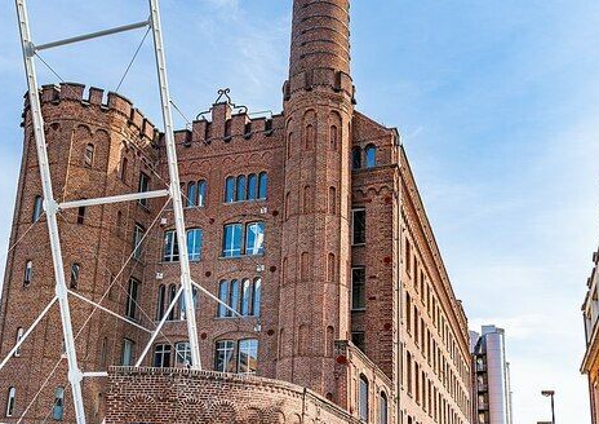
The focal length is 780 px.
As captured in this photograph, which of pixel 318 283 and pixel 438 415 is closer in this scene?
pixel 318 283

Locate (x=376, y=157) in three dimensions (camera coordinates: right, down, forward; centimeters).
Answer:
(362, -259, 3711)

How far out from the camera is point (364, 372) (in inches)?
1171

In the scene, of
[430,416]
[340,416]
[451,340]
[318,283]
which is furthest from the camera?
[451,340]

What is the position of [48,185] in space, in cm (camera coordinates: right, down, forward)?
(-790, -83, 2434)

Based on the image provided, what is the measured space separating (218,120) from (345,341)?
1616 centimetres

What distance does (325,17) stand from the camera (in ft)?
122

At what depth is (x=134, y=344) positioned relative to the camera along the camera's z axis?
36989 mm

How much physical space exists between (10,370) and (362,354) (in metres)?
15.2

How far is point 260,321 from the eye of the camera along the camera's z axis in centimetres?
3497

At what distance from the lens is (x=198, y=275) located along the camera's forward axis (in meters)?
37.3

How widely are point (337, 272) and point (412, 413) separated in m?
9.41

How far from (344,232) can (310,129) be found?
4.95m

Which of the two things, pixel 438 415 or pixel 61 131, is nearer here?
pixel 61 131

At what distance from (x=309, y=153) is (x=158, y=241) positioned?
964 cm

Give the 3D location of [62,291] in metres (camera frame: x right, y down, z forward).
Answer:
(-7.44, 2.49, 24.28)

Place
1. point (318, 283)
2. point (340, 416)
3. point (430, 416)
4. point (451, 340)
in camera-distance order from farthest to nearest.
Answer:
point (451, 340)
point (430, 416)
point (318, 283)
point (340, 416)

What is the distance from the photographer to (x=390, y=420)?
108ft

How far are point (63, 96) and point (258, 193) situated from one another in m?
10.3

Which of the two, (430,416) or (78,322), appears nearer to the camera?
(78,322)

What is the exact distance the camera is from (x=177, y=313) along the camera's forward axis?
1456 inches

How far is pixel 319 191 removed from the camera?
33.7 metres

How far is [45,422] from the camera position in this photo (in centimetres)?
3194
